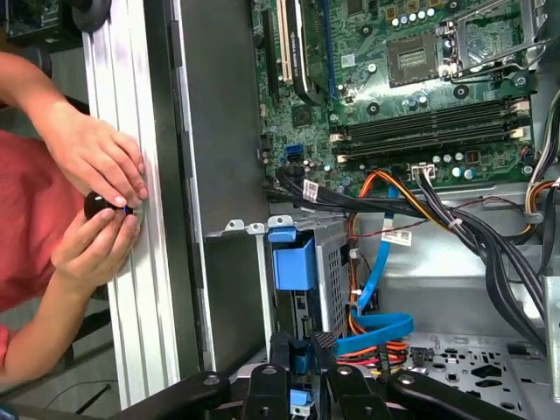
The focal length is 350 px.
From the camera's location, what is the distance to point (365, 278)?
0.32m

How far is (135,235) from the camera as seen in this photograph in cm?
48.0

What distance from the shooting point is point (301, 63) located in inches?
11.32

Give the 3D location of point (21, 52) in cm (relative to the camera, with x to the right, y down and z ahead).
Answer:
(-49.4, -31.0, 66.2)

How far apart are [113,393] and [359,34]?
1.66 meters

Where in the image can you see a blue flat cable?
(376, 328)

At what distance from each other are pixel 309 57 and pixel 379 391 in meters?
0.26

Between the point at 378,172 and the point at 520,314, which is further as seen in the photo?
the point at 378,172

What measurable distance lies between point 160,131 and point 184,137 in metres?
0.02

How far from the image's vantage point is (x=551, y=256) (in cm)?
22.5

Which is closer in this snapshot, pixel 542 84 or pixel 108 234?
pixel 542 84

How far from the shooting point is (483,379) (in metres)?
0.27

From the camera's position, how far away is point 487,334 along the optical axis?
12.48 inches

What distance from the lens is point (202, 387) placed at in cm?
10.4

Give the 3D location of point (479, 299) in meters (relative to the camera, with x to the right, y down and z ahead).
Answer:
(0.187, 0.079, 0.318)

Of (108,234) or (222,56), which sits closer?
(222,56)

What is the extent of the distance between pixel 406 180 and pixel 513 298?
0.455 feet

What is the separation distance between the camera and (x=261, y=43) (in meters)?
0.37
